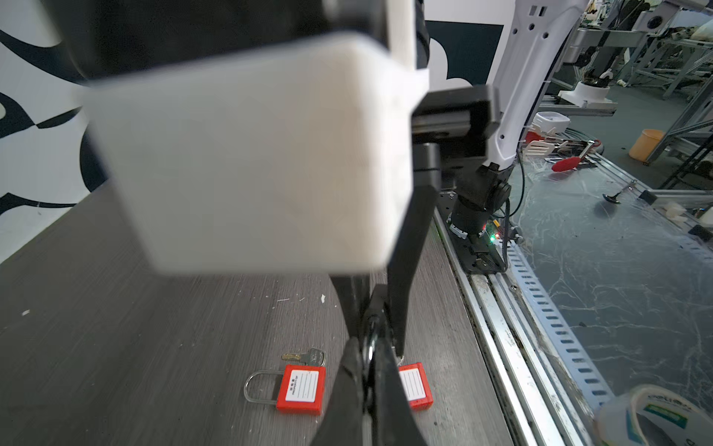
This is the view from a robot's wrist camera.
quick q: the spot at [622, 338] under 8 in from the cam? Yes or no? no
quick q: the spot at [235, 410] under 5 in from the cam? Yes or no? no
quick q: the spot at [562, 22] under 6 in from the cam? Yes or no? no
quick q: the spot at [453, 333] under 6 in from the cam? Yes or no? no
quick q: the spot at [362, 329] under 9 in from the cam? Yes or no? yes
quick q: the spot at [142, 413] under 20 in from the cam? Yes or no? yes
